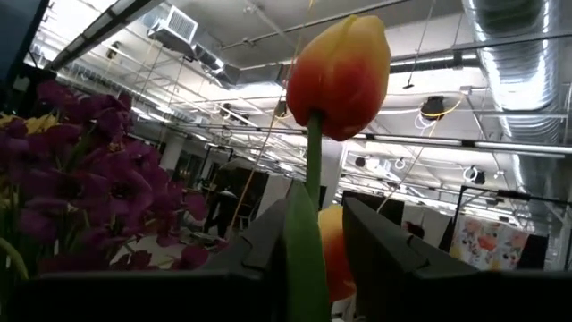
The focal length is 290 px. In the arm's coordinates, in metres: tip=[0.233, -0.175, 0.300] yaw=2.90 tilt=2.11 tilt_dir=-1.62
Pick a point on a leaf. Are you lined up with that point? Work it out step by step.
Leaf: pixel (307, 298)
Spot straight below the gripper: (318, 210)
Offset right in the image ≈ 0.001 m
Offset up in the image ≈ -0.038 m
Image right, in the arm's axes = (cos(yaw), sin(yaw)) = (cos(2.90), sin(2.90)) = (-0.971, 0.239)
Image up, in the arm's axes = (-sin(yaw), cos(yaw)) = (-0.239, -0.971)
Move = offset right * image right + offset up * image up = 0.001 * (-0.971, 0.239) + (-0.038) * (-0.239, -0.971) = (0.008, 0.037) m
Goal = tip + move = (0.233, -0.175) + (0.008, 0.037) = (0.241, -0.138) m
Length of the move = sqrt(0.008^2 + 0.037^2) = 0.038 m
Lined up (within 0.02 m)? 0.038 >= 0.02, so no
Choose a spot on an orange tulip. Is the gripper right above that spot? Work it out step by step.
Orange tulip: pixel (340, 72)
Spot straight below the gripper: (318, 210)
Offset right in the image ≈ -0.007 m (as if seen from straight overhead; perspective puts the point's pixel right of the landing spot)
Offset up in the image ≈ -0.021 m (as if seen from straight overhead; perspective puts the point's pixel above the landing spot)
Image right, in the arm's axes = (cos(yaw), sin(yaw)) = (cos(2.90), sin(2.90)) = (-0.971, 0.239)
Image up, in the arm's axes = (-sin(yaw), cos(yaw)) = (-0.239, -0.971)
Move = offset right * image right + offset up * image up = -0.007 * (-0.971, 0.239) + (-0.021) * (-0.239, -0.971) = (0.012, 0.019) m
Goal = tip + move = (0.233, -0.175) + (0.012, 0.019) = (0.245, -0.156) m
Length of the move = sqrt(0.012^2 + 0.019^2) = 0.022 m
Lined up (within 0.02 m)? 0.022 >= 0.02, so no
